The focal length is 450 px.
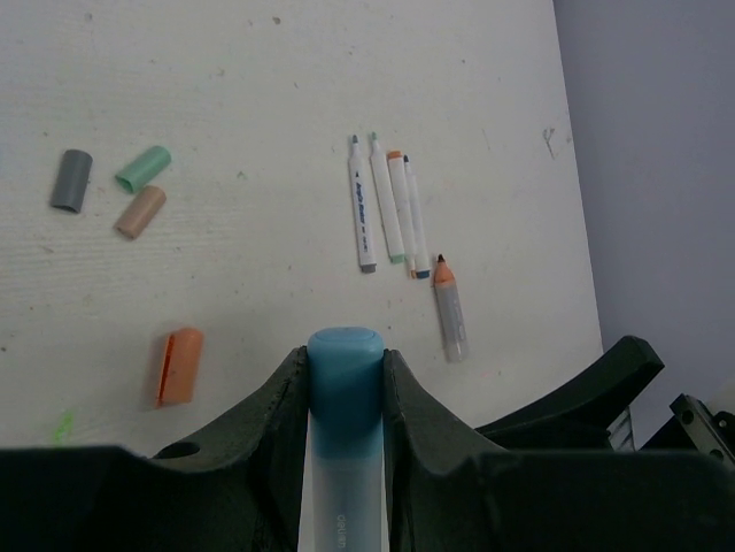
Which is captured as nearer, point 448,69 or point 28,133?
point 28,133

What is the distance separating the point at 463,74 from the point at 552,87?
0.794 feet

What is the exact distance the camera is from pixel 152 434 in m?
0.244

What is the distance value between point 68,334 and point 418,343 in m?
0.266

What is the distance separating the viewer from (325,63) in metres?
0.354

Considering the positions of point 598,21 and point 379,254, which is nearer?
point 379,254

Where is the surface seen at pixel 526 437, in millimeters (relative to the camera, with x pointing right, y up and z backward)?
(73, -76, -214)

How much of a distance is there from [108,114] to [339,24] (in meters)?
0.210

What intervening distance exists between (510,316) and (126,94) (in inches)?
16.76

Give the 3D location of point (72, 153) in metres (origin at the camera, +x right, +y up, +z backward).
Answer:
(-0.152, 0.063, -0.222)

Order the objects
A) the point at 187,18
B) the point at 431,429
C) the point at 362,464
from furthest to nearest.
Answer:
the point at 187,18 > the point at 362,464 > the point at 431,429

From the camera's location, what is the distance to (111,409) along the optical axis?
0.231m

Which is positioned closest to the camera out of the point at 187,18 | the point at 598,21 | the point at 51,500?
the point at 51,500

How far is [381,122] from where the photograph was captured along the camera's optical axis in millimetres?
394

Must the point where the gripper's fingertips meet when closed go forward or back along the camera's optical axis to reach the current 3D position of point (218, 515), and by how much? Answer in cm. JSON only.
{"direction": "back", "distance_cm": 9.8}

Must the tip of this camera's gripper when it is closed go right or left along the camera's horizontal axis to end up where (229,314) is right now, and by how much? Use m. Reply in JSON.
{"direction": "left", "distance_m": 0.083}

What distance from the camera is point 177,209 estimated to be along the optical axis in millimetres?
264

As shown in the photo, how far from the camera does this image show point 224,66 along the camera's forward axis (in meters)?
0.292

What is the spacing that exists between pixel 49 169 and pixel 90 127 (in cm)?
3.2

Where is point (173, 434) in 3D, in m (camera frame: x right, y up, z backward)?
(-0.114, -0.087, -0.252)

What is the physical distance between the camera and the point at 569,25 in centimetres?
71.8

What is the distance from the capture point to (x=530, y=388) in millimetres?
536

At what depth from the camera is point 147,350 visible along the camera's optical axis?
24.6cm

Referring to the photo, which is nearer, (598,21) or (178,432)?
(178,432)

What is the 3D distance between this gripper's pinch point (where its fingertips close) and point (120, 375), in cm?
15.6

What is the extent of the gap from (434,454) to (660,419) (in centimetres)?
79.8

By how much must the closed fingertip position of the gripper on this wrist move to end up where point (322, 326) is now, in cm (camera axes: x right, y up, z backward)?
(-3.1, -1.0, -18.2)
